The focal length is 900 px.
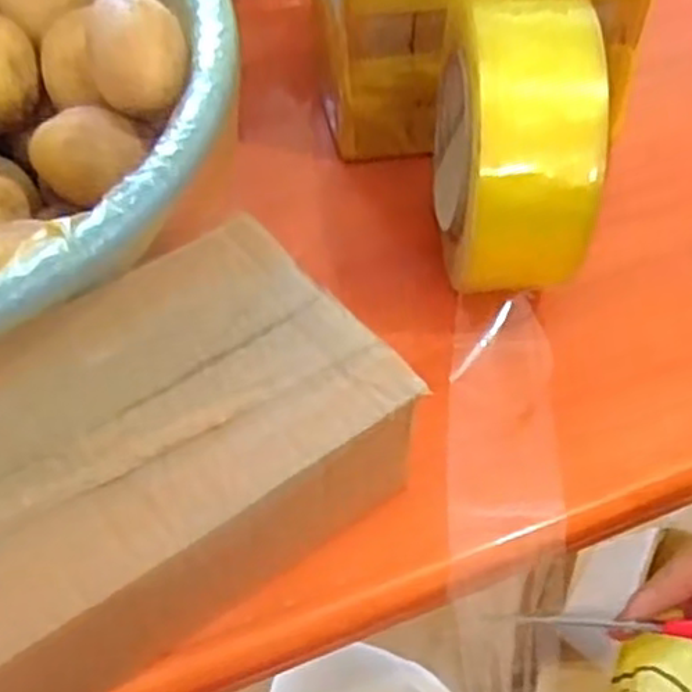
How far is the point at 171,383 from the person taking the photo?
1.032 feet

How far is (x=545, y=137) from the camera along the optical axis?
1.190 feet

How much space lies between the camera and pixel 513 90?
36.0 centimetres

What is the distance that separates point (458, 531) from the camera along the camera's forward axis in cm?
36.1

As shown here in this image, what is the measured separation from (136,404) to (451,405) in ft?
0.469

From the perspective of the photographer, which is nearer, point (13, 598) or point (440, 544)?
point (13, 598)

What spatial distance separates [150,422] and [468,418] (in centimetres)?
14.6

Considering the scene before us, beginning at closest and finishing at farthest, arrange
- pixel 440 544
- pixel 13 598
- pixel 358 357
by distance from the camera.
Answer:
pixel 13 598 → pixel 358 357 → pixel 440 544

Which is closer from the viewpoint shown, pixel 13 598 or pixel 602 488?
pixel 13 598

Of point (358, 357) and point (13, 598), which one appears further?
point (358, 357)

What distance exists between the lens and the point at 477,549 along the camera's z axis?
0.358 meters

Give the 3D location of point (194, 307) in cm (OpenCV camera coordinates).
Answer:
(-5.5, -1.2, 33.6)

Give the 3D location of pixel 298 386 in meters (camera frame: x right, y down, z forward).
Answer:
(-0.016, 0.016, 0.314)

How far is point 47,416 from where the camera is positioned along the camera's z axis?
303 mm

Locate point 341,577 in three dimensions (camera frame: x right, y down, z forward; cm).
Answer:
(-0.2, 9.3, 34.6)

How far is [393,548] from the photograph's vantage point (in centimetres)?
35.4

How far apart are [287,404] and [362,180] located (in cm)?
21.5

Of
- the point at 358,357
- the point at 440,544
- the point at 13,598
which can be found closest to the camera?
the point at 13,598

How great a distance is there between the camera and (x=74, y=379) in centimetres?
31.4

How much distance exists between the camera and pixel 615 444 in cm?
38.3

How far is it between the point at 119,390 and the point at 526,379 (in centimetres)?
17.9

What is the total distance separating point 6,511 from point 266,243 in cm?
14.3

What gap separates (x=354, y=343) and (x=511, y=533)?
0.107 metres
